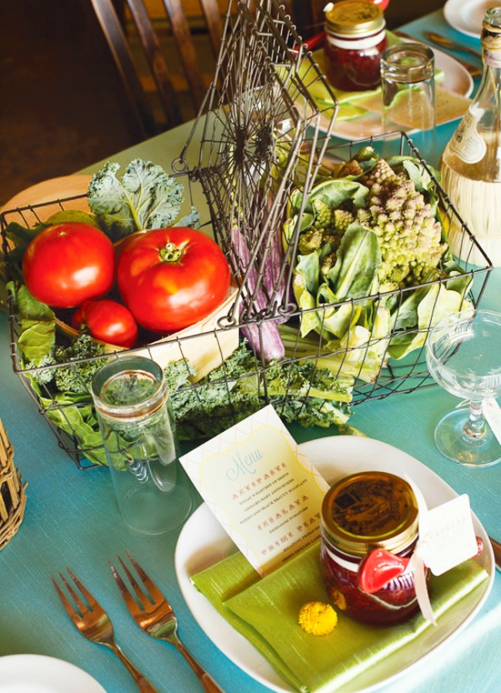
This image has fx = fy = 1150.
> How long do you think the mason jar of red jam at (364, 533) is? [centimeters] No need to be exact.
Approx. 10 centimeters.
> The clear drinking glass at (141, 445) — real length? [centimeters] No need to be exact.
Approx. 13 centimeters.
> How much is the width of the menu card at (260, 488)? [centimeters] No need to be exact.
Approx. 8 centimeters.
